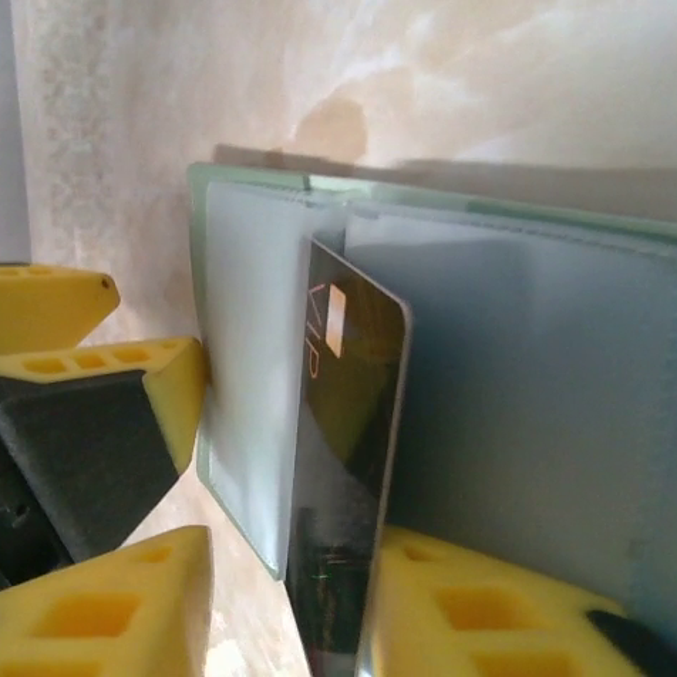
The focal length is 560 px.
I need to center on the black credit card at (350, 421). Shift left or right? Right.
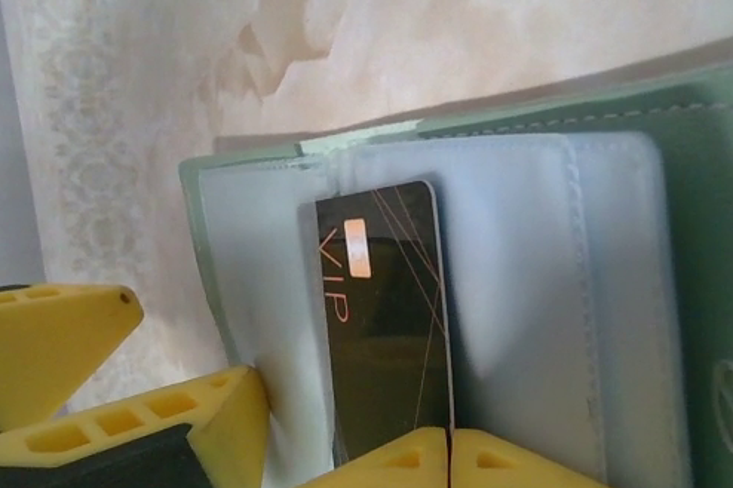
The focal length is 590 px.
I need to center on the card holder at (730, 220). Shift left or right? Right.
